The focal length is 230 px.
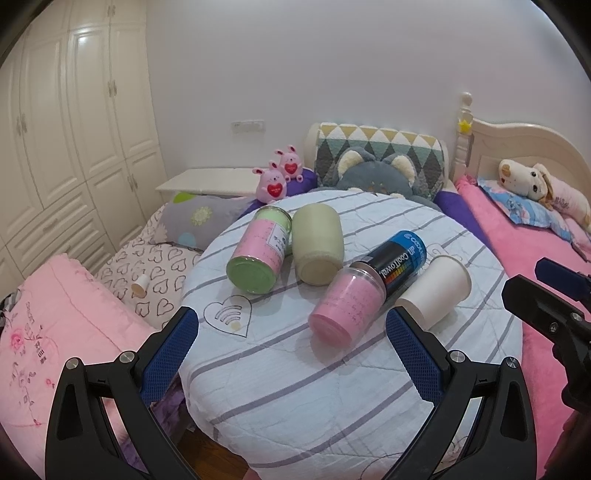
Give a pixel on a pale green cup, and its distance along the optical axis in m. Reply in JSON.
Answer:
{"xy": [318, 247], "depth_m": 0.289}

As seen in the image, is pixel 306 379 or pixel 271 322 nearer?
pixel 306 379

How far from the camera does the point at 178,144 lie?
1.607 metres

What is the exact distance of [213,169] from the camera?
1609mm

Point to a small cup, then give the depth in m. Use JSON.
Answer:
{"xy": [141, 286], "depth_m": 0.842}

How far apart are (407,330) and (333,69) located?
133.9cm

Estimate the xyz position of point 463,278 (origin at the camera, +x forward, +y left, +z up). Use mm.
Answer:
(212, -205, -43)

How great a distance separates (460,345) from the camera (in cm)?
19.9

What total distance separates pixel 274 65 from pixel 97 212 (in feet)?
5.219

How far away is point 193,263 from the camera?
1.022m

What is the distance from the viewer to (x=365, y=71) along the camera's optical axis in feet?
3.011

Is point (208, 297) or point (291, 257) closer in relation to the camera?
point (208, 297)

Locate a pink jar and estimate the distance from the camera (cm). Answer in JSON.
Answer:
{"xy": [343, 306], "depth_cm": 21.2}

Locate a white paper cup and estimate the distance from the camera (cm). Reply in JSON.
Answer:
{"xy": [435, 292], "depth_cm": 21.3}

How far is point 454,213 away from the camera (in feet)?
2.406

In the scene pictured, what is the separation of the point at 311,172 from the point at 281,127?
0.440 metres

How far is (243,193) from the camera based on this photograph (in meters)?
1.202

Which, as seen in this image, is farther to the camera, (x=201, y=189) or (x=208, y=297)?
(x=201, y=189)

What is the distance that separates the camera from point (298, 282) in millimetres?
315

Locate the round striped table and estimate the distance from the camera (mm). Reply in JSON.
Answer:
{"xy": [332, 388], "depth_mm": 190}

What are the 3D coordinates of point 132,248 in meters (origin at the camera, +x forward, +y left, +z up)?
(1.149, 0.970, -0.034)

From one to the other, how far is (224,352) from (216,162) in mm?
1631
